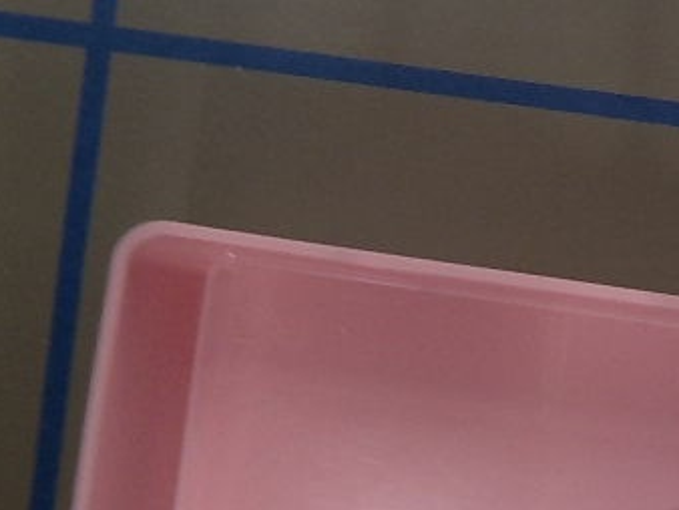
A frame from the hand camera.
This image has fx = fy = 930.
the pink bin at (x=366, y=478) distance from viewpoint - 378 mm
point (x=527, y=332) camera depth - 376 mm
Euclidean distance point (x=250, y=109) to the pink bin at (x=366, y=478) - 158 mm
point (x=659, y=175) camera range - 377 mm
Euclidean point (x=304, y=157)–point (x=513, y=229) - 91 mm
3D distance between point (x=19, y=51) and point (x=440, y=71) - 172 mm
